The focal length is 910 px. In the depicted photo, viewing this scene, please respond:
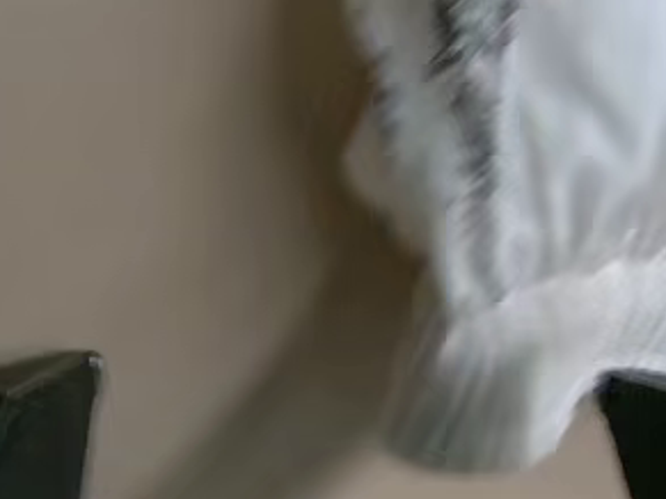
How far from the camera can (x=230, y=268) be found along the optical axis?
11.2 centimetres

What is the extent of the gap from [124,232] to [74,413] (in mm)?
24

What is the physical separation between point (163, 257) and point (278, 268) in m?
0.015

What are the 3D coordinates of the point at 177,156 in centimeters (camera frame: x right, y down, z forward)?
(-1.8, -1.1, 10.7)

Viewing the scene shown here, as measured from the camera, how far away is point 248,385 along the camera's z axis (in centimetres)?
11.5

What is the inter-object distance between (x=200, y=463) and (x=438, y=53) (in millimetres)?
57

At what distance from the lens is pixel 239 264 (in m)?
0.113

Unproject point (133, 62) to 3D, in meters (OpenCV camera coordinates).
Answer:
(-0.022, -0.021, 0.104)

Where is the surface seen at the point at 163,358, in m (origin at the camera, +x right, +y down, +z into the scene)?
(-0.020, 0.013, 0.109)

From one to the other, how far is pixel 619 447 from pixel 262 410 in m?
0.044

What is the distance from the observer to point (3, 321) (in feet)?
0.319

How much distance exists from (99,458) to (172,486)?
0.011m

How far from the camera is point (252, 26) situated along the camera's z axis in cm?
10.9

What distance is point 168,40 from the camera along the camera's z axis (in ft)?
0.346

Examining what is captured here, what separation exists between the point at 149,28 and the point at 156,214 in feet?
0.068

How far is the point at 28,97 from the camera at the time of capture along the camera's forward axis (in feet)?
0.321

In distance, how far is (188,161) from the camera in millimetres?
108

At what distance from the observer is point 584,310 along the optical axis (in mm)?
114
